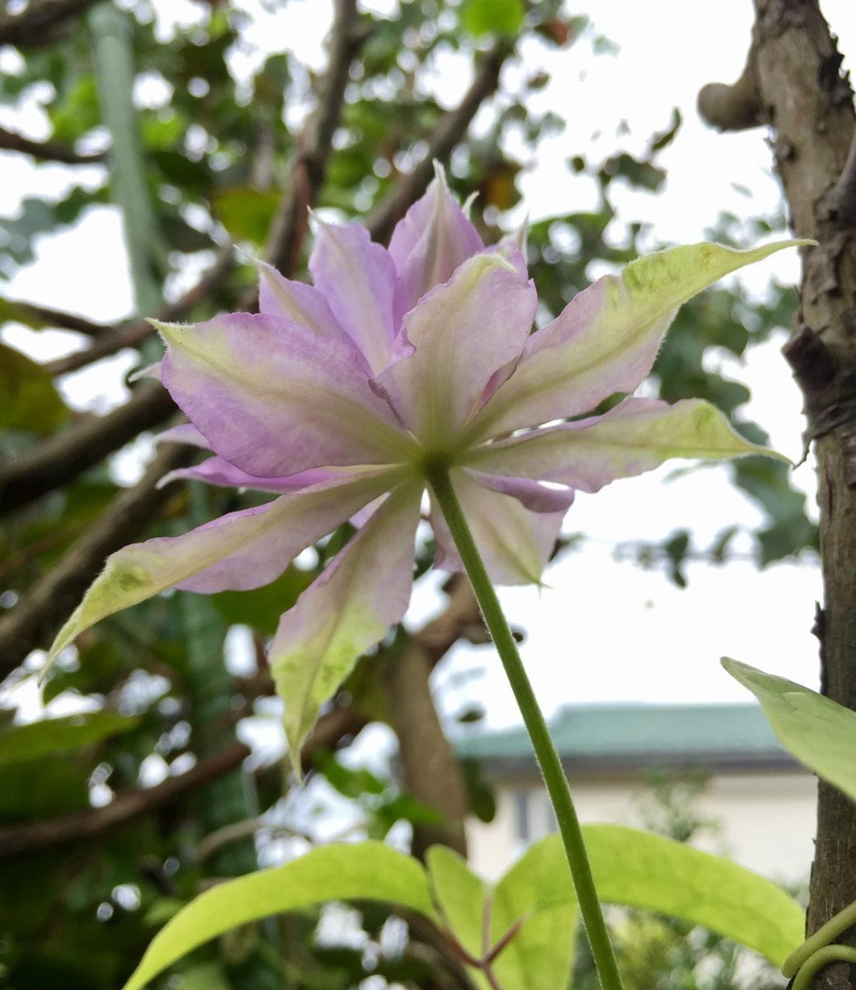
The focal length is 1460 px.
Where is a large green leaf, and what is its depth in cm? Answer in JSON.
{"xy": [660, 887], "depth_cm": 26.4}
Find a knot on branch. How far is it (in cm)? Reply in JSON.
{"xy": [734, 100], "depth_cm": 28.6}
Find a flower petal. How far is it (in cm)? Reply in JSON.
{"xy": [223, 550], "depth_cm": 23.1}
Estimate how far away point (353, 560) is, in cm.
24.6
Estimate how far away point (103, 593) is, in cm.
21.6
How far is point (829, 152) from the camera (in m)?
0.258
